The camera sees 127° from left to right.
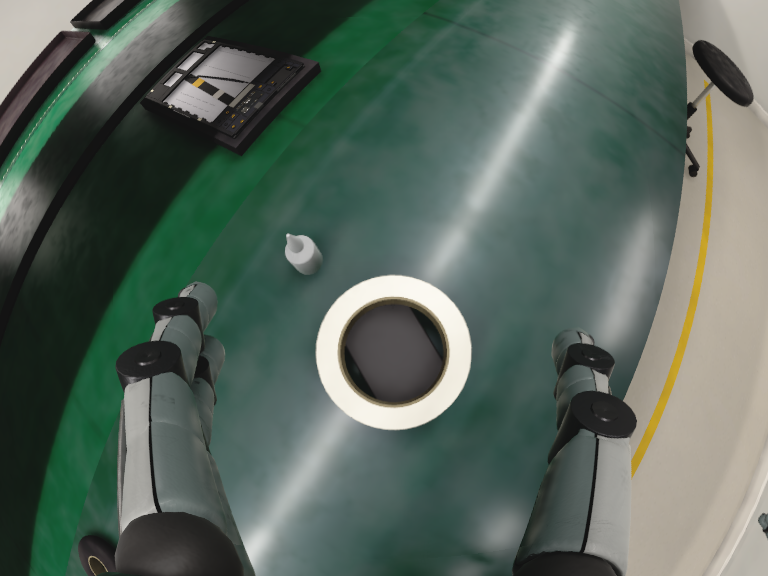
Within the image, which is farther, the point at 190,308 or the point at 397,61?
the point at 397,61

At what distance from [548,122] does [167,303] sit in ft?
1.342

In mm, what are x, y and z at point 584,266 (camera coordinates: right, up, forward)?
(197, 21, 300)

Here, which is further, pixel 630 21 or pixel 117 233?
pixel 630 21

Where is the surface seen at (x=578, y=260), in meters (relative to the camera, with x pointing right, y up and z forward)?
(0.191, 0.027, 0.302)

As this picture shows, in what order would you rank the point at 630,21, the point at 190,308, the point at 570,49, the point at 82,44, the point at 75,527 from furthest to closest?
the point at 82,44, the point at 630,21, the point at 570,49, the point at 75,527, the point at 190,308

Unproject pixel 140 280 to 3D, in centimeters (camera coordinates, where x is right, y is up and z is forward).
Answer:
(-26.9, 0.8, 31.6)

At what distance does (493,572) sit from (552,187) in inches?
15.32

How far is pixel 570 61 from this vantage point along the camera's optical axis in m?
0.367

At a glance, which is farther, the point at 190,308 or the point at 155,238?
the point at 155,238

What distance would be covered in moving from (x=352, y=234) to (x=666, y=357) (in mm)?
1315

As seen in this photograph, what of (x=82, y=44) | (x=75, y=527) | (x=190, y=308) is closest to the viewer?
(x=190, y=308)

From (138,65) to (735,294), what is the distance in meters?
2.193

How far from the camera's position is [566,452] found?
6.4cm

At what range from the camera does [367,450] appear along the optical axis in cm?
27.2

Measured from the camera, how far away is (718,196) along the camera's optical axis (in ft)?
3.676

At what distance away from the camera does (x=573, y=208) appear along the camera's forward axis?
0.315 m

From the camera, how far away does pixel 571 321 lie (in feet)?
0.948

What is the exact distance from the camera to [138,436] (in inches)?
1.86

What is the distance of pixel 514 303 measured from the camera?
11.64 inches

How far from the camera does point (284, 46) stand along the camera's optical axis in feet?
1.271

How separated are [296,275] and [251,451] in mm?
169

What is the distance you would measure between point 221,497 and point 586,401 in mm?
94
